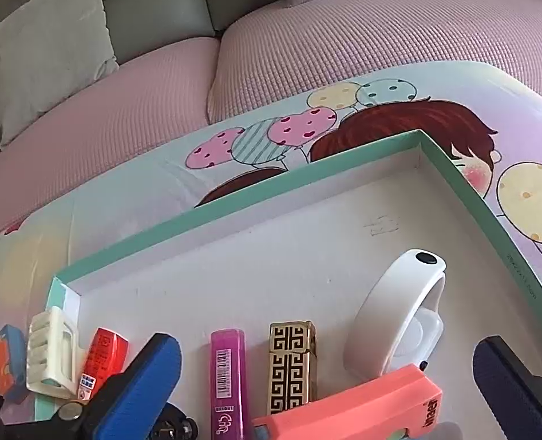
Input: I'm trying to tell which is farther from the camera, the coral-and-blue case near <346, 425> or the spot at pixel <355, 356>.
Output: spot at pixel <355, 356>
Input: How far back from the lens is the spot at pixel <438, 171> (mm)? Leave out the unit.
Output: 196
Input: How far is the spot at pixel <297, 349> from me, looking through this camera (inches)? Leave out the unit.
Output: 6.1
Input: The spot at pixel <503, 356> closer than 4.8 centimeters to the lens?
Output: No
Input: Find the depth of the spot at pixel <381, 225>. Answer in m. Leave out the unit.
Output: 0.203
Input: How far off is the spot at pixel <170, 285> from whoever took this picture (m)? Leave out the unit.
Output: 0.228
